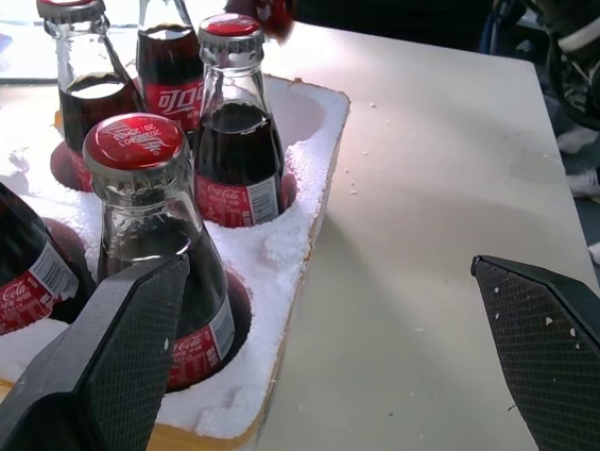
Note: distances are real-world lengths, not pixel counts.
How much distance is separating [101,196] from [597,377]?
11.6 centimetres

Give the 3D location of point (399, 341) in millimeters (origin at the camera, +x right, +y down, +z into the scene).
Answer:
(63, 74, 264)

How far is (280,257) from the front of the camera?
0.19 metres

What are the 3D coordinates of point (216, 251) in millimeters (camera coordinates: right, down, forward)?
(-29, 9, 146)

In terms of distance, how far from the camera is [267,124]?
0.650 ft

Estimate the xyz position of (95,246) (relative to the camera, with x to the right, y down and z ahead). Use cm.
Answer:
(-9.1, 0.9, 18.3)

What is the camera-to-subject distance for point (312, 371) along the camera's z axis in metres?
0.24

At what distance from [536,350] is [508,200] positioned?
13.30 inches

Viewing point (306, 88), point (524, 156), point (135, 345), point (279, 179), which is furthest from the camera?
point (524, 156)

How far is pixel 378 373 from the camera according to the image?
24.7cm

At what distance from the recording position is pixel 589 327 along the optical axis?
2.55 inches

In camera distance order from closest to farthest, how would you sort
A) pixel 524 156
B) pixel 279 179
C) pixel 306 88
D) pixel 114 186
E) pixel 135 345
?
1. pixel 135 345
2. pixel 114 186
3. pixel 279 179
4. pixel 306 88
5. pixel 524 156

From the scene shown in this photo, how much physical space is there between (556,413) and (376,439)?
0.17 m

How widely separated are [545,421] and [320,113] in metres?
0.23

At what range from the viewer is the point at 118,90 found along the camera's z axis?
0.659 ft

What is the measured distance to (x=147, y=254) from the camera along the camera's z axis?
0.414ft

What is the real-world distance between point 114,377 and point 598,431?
73 millimetres

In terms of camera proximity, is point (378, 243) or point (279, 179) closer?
point (279, 179)

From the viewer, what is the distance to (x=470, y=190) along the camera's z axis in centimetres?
38.2

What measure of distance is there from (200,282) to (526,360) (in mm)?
95

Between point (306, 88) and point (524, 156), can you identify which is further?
point (524, 156)

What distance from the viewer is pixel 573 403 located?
6.6 centimetres

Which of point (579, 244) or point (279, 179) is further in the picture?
point (579, 244)
